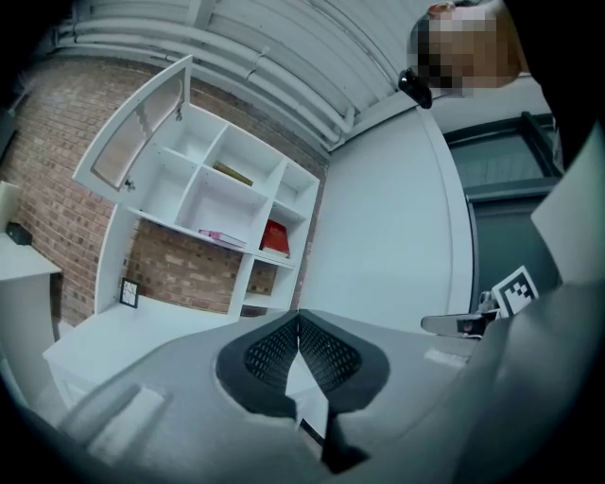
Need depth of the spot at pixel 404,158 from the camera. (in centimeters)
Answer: 84.7 centimeters
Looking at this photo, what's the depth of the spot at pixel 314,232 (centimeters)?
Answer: 138.4 centimeters
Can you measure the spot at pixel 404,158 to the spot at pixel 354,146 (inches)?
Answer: 25.2 inches
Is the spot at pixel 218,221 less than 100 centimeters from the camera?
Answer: Yes
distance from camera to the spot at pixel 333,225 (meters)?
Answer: 1.231 meters
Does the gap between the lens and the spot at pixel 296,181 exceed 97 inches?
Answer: No
